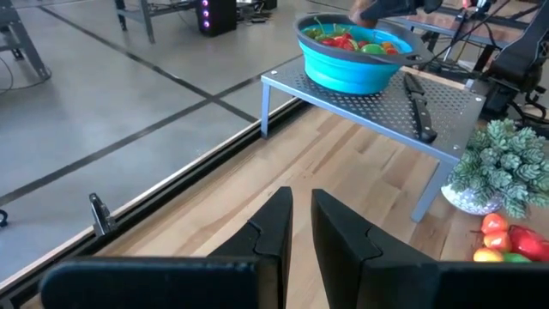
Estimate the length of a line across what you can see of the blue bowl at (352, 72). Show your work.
Physical span: about 16.0 cm
Edge pixels: (300, 47), (413, 64)
Span in the image = sqrt((413 - 300)^2 + (64 - 47)^2) = 114 px
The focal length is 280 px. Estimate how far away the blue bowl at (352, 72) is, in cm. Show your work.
Distance from the camera = focal length * physical span / span in the image = 280 * 16.0 / 114 = 39.3 cm
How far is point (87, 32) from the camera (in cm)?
334.2
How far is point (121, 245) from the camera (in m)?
0.37
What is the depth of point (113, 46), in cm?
307.3
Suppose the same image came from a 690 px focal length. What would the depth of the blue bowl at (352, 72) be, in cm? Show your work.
Distance from the camera = focal length * physical span / span in the image = 690 * 16.0 / 114 = 96.8 cm
